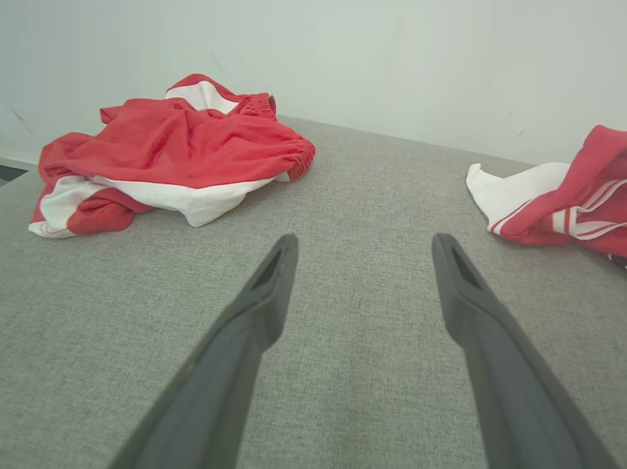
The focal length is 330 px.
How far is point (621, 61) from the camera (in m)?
0.548
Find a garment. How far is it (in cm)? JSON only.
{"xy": [187, 149], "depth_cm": 29.0}
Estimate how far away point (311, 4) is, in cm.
53.8
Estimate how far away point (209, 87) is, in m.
0.375
